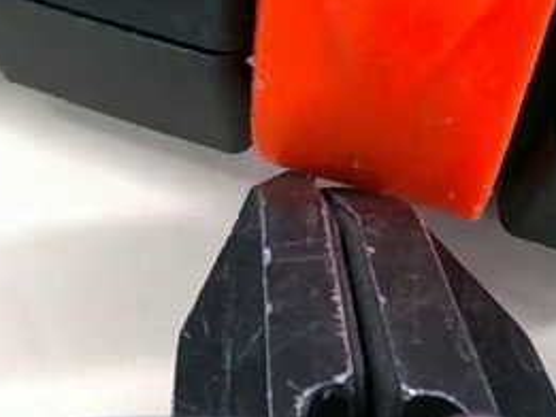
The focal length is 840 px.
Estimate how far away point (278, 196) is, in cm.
8.6
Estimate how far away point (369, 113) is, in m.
0.08
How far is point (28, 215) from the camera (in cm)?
12.2
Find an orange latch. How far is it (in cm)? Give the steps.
Location: (407, 28)
Endpoints: (257, 4), (538, 61)
Span in pixels = sqrt((538 - 257)^2 + (61 - 4)^2) = 287 px
Actual span: about 2.7 cm
Depth = focal length * actual span / span in pixels = 840 * 2.7 / 287 = 7.9 cm
